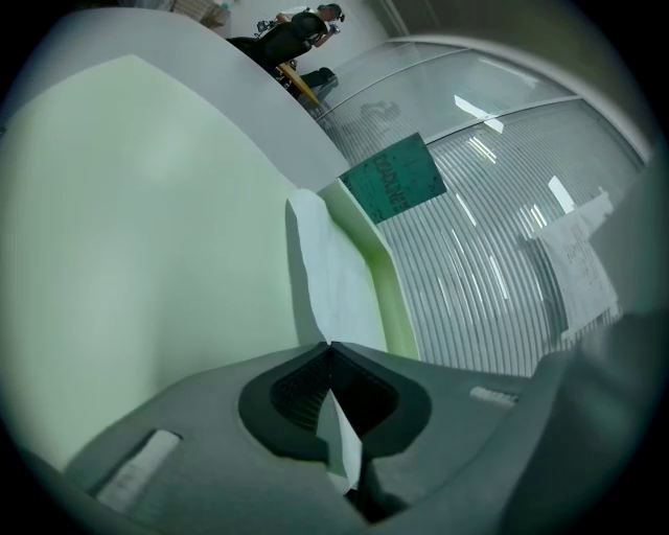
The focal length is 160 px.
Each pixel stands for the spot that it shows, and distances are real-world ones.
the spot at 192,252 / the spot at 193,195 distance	4.4 cm
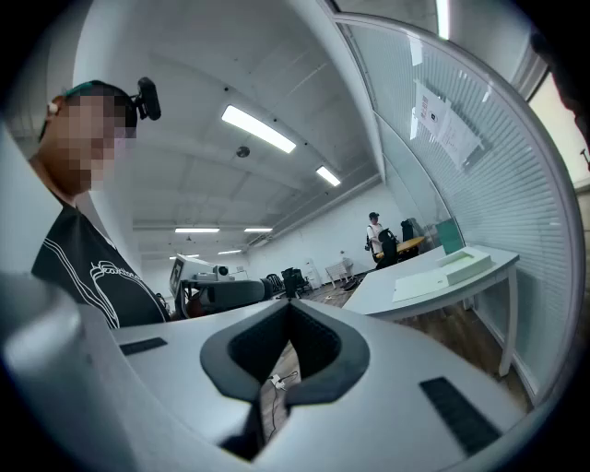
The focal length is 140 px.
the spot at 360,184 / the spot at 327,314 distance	516.9 cm
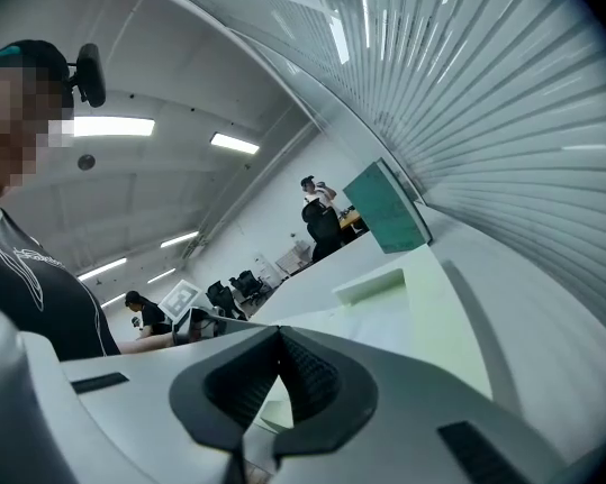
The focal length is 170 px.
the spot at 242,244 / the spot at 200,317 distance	564.7 cm
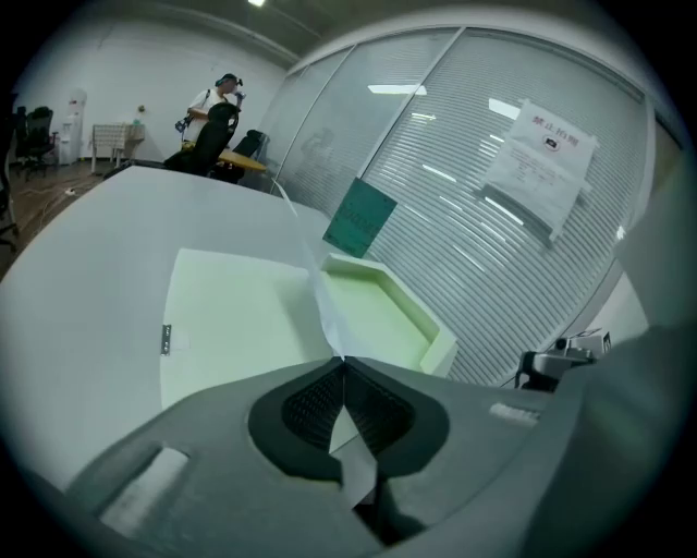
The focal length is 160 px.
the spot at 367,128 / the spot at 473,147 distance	60.5 cm
